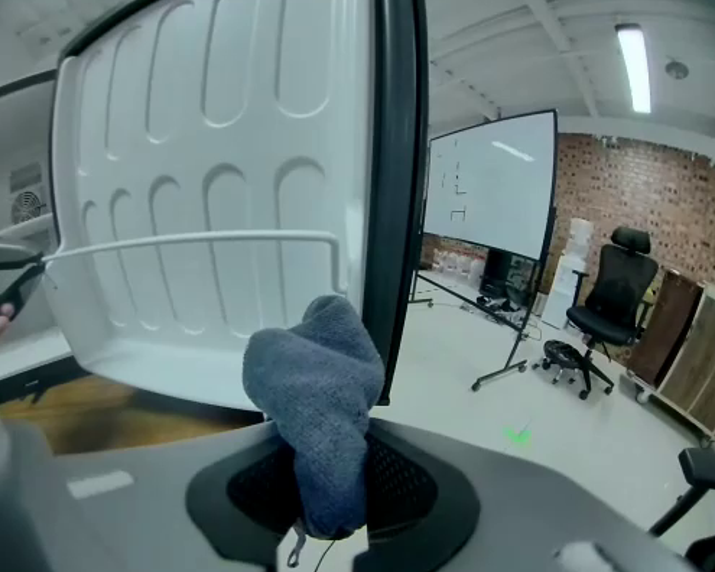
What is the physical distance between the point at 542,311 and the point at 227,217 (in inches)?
138.20

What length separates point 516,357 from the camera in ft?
5.48

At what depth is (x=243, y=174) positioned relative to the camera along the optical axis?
0.14 metres

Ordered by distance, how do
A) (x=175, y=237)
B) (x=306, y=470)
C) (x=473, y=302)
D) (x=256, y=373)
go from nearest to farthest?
1. (x=306, y=470)
2. (x=256, y=373)
3. (x=175, y=237)
4. (x=473, y=302)

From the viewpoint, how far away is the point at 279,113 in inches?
4.99

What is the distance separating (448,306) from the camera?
8.224 feet

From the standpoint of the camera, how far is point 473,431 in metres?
1.04

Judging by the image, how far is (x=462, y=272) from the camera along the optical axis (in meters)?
3.42

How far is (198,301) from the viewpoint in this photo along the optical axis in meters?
0.17

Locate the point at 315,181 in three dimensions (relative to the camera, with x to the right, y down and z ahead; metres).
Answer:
(-0.028, -0.073, 0.144)

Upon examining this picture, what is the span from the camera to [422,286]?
3.04 metres

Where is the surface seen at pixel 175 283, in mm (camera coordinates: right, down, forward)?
(-170, -6, 167)

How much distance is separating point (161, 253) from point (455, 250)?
3.89m

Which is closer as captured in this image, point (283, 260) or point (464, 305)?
point (283, 260)

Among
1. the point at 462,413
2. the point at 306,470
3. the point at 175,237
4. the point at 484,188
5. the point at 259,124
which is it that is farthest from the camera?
the point at 484,188

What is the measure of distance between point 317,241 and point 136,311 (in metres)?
0.23

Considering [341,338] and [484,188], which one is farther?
[484,188]

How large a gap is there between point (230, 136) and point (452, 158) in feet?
6.67

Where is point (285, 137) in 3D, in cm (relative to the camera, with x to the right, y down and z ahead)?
(-4.8, -10.3, 13.3)

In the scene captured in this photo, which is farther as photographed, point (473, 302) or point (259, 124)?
point (473, 302)

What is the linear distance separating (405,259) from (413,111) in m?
0.09

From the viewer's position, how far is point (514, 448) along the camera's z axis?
35.34 inches

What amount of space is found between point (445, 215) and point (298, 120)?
1.98 m
